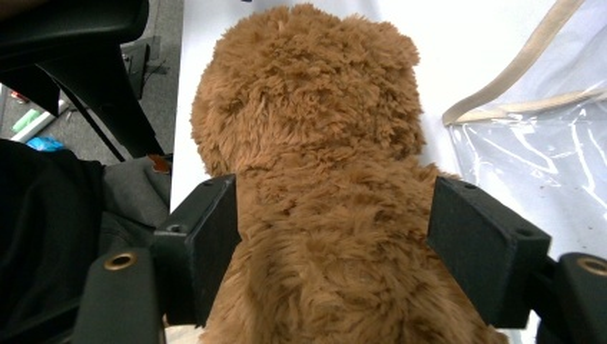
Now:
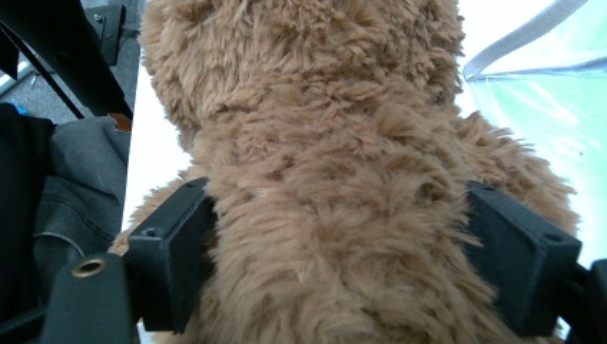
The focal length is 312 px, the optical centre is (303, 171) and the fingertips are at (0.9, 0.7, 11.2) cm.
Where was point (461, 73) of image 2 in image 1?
[433, 126]
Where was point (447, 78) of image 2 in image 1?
[406, 138]
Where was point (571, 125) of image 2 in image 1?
[533, 164]
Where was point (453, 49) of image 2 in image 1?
[410, 117]
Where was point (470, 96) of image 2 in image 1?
[449, 141]
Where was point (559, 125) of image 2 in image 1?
[522, 164]
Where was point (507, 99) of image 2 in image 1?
[479, 143]
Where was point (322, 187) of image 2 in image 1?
[311, 220]
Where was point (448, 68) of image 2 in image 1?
[406, 131]
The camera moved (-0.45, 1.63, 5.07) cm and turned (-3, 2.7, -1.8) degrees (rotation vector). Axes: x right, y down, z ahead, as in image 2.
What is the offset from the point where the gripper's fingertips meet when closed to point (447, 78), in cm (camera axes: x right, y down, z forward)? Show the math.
In image 1: (406, 138)
Lens distortion: small
Corrected for the turn = (406, 138) rotated by (3, -2.7, 1.8) degrees = (392, 125)
Disparity in x = 392 − 447 = -55 px
Pixels from centre = 392 − 303 = 89 px
Depth = (focal length × move right − pixels from centre × move ahead) ÷ disparity = (312 × (-0.45) − 89 × 5.07) ÷ (-55) = (-140.4 − 451.23) ÷ (-55) = -591.63 ÷ (-55) = 10.8 cm
Right of the camera = (x − centre x) × depth ÷ focal length = (447 − 303) × 10.8 ÷ 312 = 5.0 cm
Down from the camera = (y − centre y) × depth ÷ focal length = (78 − 171) × 10.8 ÷ 312 = -3.2 cm
Offset = (right, down, depth) − fingertips = (5.0, -3.2, 10.8) − (0.9, 0.7, 11.2) = (4.1, -3.9, -0.4) cm
Would the fingertips close on that exact spot? no
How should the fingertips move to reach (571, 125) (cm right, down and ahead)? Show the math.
In image 1: (533, 164)
Lens distortion: small
Corrected for the turn = (533, 164) rotated by (3, -2.7, 1.8) degrees = (512, 155)
Disparity in x = 512 − 571 = -59 px
Pixels from centre = 512 − 303 = 209 px
Depth = (focal length × move right − pixels from centre × move ahead) ÷ disparity = (312 × (-0.45) − 209 × 5.07) ÷ (-59) = (-140.4 − 1059.63) ÷ (-59) = -1200.03 ÷ (-59) = 20.3 cm
Right of the camera ≈ 17.7 cm
Down from the camera ≈ -3.0 cm
Offset = (right, down, depth) − fingertips = (17.7, -3.0, 20.3) − (0.9, 0.7, 11.2) = (16.8, -3.7, 9.1) cm
Would the fingertips close on that exact spot? no
